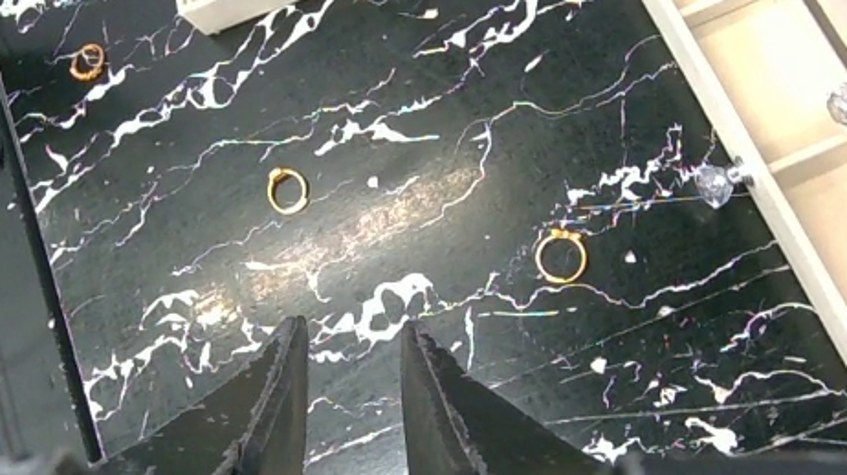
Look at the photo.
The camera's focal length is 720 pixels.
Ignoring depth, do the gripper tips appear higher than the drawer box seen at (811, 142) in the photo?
No.
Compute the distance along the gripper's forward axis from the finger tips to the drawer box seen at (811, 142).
0.136 m forward.
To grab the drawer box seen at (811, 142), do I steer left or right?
Right, I think.
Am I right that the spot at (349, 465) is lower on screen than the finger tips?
Yes.
